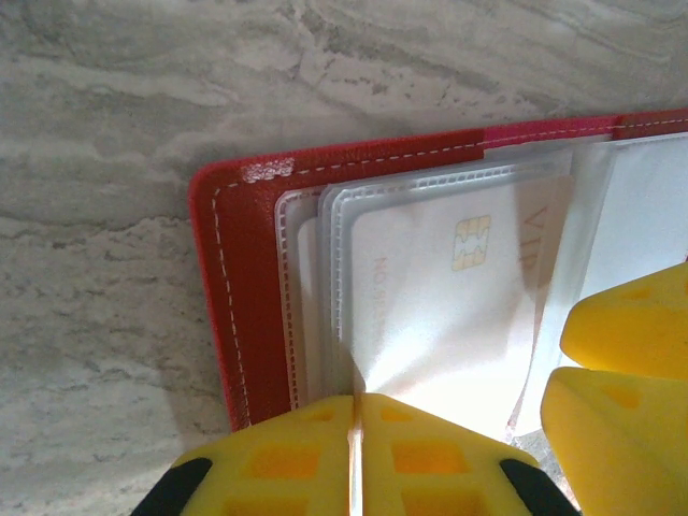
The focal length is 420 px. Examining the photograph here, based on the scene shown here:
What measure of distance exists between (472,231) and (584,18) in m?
0.053

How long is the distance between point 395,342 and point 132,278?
0.053 m

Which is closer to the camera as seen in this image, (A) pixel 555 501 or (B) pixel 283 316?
(A) pixel 555 501

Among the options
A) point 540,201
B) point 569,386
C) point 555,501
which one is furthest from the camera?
point 540,201

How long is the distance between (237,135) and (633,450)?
0.079 meters

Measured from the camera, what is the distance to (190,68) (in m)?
0.063

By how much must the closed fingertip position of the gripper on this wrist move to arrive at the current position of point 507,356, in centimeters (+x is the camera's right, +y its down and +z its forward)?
(4.2, -0.9, 2.1)

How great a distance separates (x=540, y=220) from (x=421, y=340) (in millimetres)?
41

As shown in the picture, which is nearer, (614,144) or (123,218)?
(123,218)

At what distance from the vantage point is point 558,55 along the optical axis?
93 millimetres

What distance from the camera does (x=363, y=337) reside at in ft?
0.288

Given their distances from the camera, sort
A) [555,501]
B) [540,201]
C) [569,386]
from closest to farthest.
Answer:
[555,501]
[569,386]
[540,201]

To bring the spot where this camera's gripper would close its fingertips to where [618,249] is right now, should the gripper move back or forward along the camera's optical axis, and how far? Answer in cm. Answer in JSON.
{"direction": "forward", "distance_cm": 3.7}

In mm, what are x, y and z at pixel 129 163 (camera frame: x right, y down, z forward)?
(-34, -14, 64)

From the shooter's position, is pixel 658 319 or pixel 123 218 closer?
pixel 123 218

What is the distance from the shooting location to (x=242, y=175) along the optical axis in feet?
0.232

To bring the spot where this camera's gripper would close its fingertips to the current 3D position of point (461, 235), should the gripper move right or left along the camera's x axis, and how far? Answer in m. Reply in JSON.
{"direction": "right", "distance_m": 0.023}

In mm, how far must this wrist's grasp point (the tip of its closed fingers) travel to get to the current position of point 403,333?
21

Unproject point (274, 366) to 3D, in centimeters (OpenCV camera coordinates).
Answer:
(-1.5, 2.2, 8.7)

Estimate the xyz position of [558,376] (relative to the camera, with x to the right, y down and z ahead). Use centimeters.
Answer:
(4.0, 2.3, 8.1)

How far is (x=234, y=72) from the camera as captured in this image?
0.215ft

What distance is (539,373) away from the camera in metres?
0.125

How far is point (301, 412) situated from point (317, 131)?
0.169ft

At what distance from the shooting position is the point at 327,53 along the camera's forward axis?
7.1 centimetres

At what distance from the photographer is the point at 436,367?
10.2cm

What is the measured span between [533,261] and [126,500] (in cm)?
10.7

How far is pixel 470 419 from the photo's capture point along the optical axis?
0.119 m
